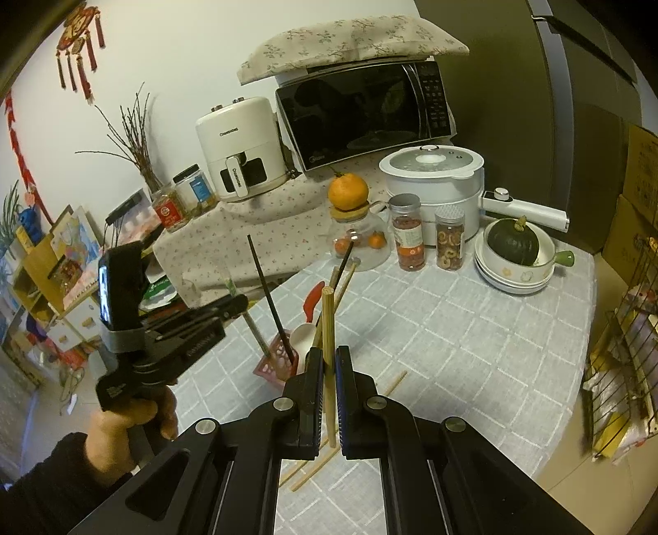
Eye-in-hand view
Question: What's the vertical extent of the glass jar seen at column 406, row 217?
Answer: 14.5cm

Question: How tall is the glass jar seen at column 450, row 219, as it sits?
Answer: 11.8cm

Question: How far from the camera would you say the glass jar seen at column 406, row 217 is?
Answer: 42.4cm

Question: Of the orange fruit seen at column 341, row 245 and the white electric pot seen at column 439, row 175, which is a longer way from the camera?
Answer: the orange fruit

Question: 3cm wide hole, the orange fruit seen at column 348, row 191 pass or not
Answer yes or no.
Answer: no

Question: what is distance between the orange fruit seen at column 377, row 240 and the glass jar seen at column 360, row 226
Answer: 7.1cm

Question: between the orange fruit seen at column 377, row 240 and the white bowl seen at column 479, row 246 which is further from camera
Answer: the orange fruit

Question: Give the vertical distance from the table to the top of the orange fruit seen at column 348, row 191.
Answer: 19.1cm

